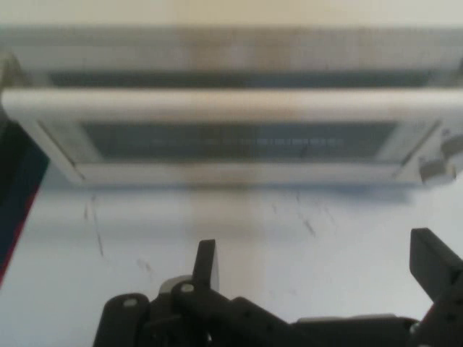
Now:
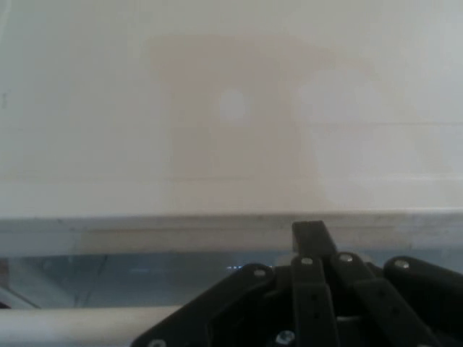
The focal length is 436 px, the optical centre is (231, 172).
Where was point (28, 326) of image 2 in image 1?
[50, 100]
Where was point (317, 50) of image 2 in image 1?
out of view
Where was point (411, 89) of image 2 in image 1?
out of view
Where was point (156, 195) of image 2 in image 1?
[137, 17]
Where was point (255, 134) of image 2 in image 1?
out of view
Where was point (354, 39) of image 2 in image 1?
out of view
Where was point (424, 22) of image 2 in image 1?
out of view
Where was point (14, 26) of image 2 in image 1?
out of view
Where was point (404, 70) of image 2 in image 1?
out of view
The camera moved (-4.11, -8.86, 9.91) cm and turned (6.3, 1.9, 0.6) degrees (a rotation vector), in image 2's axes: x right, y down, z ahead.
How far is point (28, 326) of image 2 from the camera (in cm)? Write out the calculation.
Same point in image 1: (50, 100)
Lens distortion: small
Corrected for the turn = (50, 100) rotated by (-6.3, -1.9, -0.6) degrees = (35, 150)
Parallax in y = 150 - 326 = -176 px
Pixels from centre = 150 - 172 = -22 px
Depth = (focal length * move down - pixels from centre * move ahead) / parallax = (436 * (-8.86) - (-22) * 9.91) / (-176) = (-3862.96 - (-218.02)) / (-176) = -3644.94 / (-176) = 20.7 cm
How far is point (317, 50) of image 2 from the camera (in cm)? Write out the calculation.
Same point in image 1: out of view, so can't triangulate
Depth: about 27.9 cm
